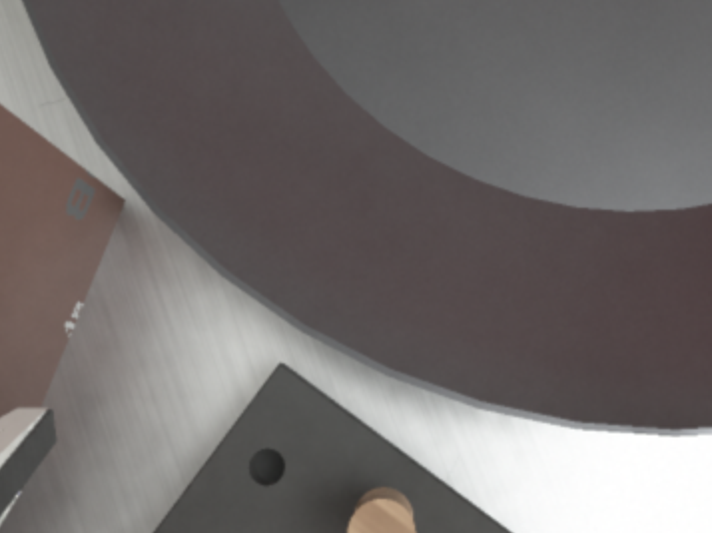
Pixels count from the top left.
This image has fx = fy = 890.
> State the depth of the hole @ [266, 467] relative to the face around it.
0.8 cm
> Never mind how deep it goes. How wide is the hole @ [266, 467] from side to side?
0.7 cm
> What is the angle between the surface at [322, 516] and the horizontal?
0°
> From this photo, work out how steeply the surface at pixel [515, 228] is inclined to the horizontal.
27°
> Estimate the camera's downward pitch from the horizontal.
81°
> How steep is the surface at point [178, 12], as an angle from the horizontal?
28°
